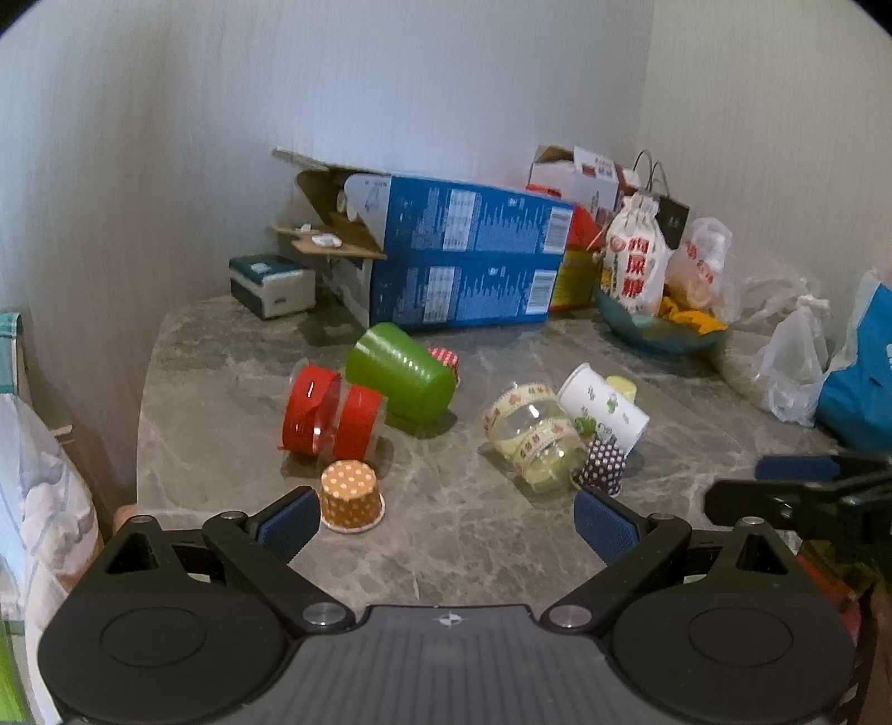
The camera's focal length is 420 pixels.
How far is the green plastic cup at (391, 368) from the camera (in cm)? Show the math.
Real size ~ 9.7 cm
Opposite edges: (357, 341), (445, 410)
Size in pixels = sqrt((445 - 357)**2 + (410 - 341)**2) = 112 px
Depth = focal length * real size / size in pixels = 420 * 9.7 / 112 = 36.4 cm
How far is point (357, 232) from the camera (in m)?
0.52
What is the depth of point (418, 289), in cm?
51.0
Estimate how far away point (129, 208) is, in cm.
43.8
